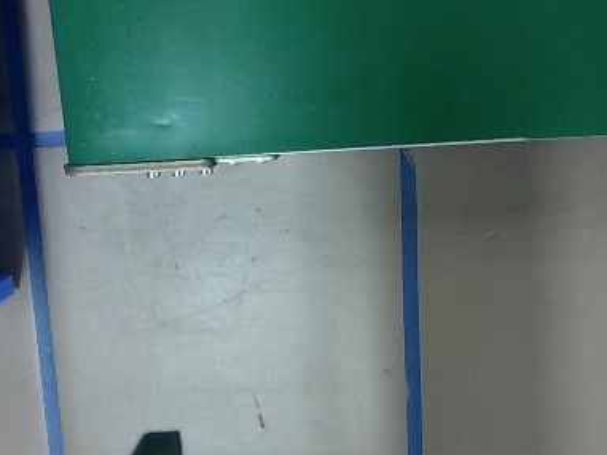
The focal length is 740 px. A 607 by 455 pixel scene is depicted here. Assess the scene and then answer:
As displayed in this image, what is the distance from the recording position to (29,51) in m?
0.46

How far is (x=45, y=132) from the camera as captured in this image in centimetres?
47.2

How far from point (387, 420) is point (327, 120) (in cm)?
22.1

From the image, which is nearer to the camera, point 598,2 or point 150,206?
point 598,2

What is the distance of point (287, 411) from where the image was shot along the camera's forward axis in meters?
0.50

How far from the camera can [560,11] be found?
0.37 m

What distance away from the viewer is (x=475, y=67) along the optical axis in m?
0.38

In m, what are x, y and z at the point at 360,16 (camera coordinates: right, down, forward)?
(0.030, -0.110, 0.377)

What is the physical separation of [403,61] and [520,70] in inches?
2.41

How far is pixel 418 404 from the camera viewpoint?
1.627 ft

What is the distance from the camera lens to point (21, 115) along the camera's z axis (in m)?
0.47

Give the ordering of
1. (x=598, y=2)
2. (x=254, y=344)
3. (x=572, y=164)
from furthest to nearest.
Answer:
(x=254, y=344)
(x=572, y=164)
(x=598, y=2)

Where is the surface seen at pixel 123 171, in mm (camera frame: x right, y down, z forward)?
(-96, -31, 402)

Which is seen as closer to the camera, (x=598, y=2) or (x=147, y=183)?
(x=598, y=2)

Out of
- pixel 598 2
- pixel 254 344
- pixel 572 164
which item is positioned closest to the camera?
pixel 598 2

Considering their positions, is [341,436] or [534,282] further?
[341,436]

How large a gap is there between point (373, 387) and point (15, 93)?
29.6 centimetres

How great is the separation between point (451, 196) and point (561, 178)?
0.231 ft

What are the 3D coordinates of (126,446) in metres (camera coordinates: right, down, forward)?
(-0.118, 0.146, 0.516)

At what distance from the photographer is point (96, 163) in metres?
0.40

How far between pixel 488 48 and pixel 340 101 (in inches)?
3.24

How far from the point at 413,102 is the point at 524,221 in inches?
5.20

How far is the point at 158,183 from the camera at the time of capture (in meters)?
0.47
